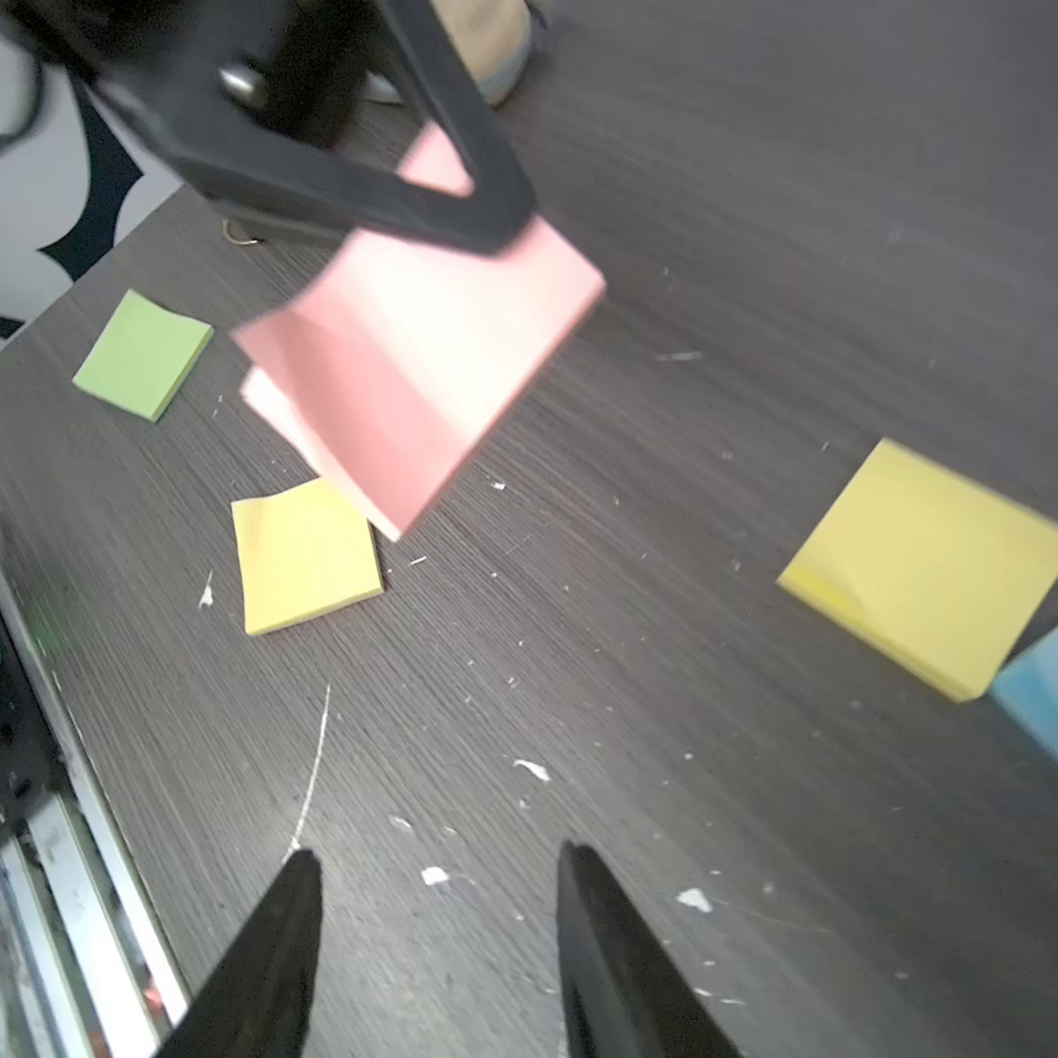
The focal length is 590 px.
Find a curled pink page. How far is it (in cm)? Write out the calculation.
Pixel: (413, 343)
Endpoints: (335, 255), (502, 415)
Size in pixels = sqrt((502 - 335)^2 + (415 - 255)^2) = 231 px
Real size: about 5.2 cm
Distance from the camera = focal length * real size / size in pixels = 590 * 5.2 / 231 = 13.3 cm
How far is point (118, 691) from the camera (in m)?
0.34
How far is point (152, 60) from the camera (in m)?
0.12
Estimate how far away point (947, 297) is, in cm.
28.9
